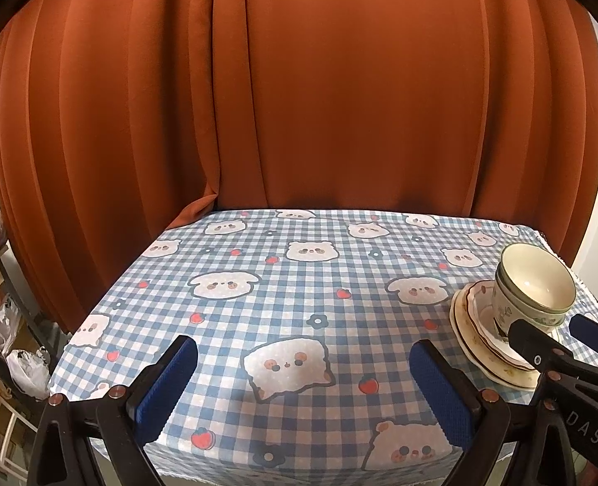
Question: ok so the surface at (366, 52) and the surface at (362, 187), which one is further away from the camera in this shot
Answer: the surface at (362, 187)

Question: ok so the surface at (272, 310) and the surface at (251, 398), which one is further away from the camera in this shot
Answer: the surface at (272, 310)

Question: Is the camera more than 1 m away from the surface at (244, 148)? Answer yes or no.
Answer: no

